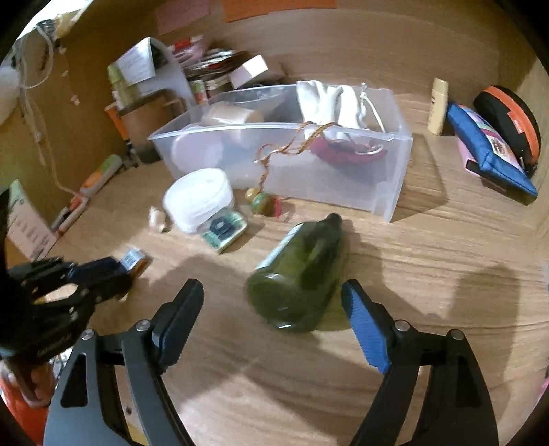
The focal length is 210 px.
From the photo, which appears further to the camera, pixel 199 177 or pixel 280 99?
pixel 280 99

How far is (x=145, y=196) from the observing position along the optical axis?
0.824 ft

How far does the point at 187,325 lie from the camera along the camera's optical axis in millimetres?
82

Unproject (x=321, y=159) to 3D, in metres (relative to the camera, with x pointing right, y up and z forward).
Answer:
(0.037, 0.051, 0.147)

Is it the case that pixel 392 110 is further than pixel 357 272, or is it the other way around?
pixel 392 110

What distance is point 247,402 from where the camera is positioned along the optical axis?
91 millimetres

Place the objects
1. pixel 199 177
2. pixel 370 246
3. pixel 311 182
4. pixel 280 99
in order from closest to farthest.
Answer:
pixel 370 246 → pixel 311 182 → pixel 199 177 → pixel 280 99

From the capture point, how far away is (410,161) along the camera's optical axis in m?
0.215

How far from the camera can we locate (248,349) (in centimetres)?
11.5

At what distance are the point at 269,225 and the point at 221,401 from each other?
0.139m

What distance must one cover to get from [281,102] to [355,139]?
198 mm

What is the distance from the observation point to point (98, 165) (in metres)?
0.328

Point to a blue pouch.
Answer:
(487, 151)

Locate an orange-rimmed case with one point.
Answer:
[511, 124]

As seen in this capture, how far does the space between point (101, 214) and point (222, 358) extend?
11.36 inches

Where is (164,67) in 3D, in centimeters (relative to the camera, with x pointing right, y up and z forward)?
(-17.5, 26.3, 24.1)

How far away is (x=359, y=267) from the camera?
140mm

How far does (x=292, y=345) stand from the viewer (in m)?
0.112

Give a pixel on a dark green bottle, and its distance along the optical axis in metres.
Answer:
(298, 274), 0.096 metres

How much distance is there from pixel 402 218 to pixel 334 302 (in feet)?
0.327
